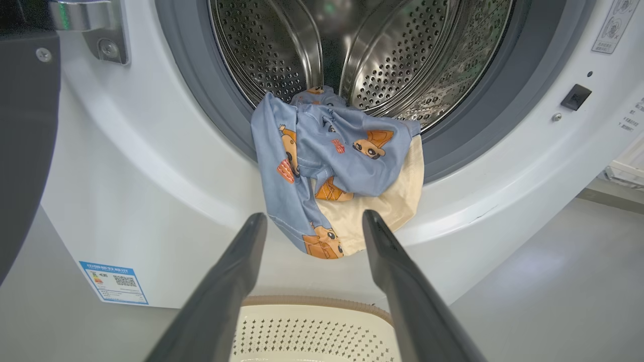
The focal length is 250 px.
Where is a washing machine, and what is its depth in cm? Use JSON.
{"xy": [513, 73], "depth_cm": 22.9}
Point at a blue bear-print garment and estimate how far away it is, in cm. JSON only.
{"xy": [323, 142], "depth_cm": 21.8}
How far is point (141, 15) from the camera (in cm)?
16.1
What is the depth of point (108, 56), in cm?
17.3
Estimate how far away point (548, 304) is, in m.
0.619
